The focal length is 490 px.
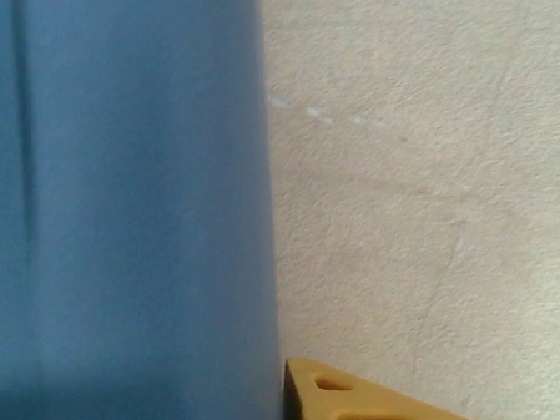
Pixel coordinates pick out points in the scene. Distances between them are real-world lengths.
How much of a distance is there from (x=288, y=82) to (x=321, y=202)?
26mm

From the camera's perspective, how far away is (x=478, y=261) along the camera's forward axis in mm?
106

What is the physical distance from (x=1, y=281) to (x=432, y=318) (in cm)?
8.5

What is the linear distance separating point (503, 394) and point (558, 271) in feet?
0.09

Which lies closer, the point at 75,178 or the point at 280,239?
the point at 75,178

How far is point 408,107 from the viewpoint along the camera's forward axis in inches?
4.05

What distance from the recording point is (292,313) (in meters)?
0.11

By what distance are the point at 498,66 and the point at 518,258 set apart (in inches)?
1.54

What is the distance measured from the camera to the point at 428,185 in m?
0.10

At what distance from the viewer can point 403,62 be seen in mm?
102

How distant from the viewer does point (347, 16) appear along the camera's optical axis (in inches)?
3.97

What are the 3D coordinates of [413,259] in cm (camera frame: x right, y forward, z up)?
(2.8, 10.6, -1.0)

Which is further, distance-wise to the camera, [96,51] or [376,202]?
[376,202]

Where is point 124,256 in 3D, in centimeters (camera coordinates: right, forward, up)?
(-1.8, 5.4, -0.5)

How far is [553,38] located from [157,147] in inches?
3.37

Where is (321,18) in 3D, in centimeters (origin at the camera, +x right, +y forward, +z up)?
(0.8, 10.1, 3.9)

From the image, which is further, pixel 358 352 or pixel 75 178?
pixel 358 352

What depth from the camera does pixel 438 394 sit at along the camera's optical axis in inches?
4.29

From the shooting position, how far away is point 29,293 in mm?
53

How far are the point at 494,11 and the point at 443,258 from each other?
0.165 ft

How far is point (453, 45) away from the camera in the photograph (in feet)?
0.33
